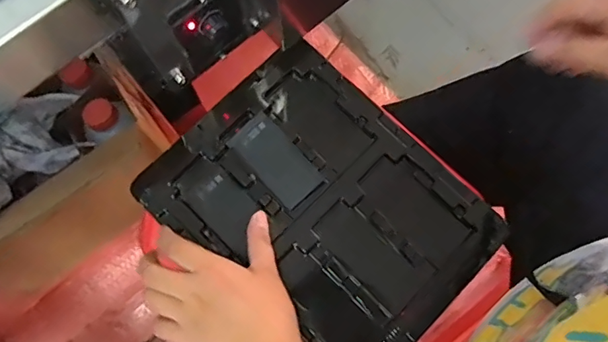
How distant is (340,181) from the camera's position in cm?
45.4

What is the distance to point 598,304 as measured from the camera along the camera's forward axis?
10.32 inches

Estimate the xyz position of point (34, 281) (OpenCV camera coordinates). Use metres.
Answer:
(-0.472, 0.194, 0.868)

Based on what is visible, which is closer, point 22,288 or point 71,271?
point 22,288

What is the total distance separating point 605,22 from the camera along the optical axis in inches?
13.65

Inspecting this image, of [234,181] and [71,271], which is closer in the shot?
[234,181]

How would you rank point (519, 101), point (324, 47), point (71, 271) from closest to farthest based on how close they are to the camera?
1. point (519, 101)
2. point (71, 271)
3. point (324, 47)

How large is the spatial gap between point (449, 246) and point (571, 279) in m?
0.11

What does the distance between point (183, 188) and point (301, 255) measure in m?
0.12

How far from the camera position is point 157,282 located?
385 mm

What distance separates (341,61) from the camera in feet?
3.59

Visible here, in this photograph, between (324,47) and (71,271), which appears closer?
(71,271)

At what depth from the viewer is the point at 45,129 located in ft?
2.44

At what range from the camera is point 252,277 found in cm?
38.6

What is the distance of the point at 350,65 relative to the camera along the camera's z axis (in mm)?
1087

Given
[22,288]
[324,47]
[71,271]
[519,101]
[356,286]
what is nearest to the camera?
[356,286]

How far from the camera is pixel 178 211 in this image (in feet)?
1.46

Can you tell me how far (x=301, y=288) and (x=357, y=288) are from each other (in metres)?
0.05

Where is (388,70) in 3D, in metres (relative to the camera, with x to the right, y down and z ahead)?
(0.189, -0.225, 1.110)

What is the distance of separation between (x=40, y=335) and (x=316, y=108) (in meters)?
0.77

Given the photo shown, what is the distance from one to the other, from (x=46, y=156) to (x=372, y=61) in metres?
0.70

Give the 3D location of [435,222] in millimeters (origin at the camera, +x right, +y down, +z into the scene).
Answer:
(118, 46, 447)

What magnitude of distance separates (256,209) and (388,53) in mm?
783
